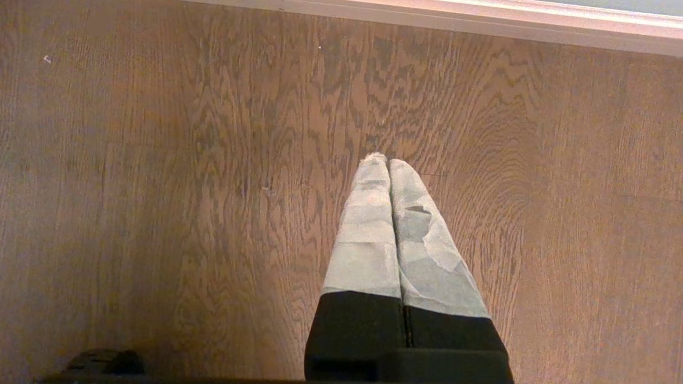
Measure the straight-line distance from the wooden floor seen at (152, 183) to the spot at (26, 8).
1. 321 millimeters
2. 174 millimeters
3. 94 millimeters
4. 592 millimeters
1
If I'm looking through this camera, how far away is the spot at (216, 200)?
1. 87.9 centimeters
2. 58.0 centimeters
2
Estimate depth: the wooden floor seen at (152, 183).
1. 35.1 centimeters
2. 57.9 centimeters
2
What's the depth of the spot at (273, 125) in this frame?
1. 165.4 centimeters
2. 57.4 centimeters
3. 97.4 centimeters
2
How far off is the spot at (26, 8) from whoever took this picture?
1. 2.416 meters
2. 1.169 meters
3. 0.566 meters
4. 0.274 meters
3
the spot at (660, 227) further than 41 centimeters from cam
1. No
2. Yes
2
